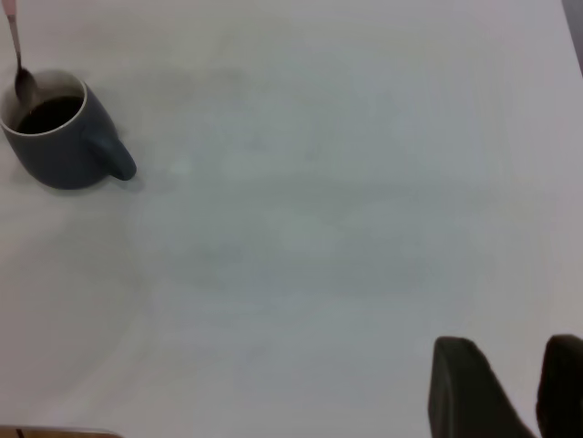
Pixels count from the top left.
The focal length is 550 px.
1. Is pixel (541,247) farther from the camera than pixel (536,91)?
no
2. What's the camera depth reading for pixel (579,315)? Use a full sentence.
By my estimate, pixel (579,315) is 501 mm from the camera.
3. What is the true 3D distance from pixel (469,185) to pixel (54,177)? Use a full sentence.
A string stretched from pixel (469,185) to pixel (54,177) would measure 414 mm.
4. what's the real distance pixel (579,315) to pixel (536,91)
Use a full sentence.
The distance separating pixel (579,315) and pixel (536,91) is roughly 263 mm.
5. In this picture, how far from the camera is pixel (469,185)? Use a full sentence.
Looking through the camera, pixel (469,185) is about 568 mm away.
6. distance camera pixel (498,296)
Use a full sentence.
The depth of pixel (498,296) is 510 mm.
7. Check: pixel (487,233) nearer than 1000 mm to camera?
yes
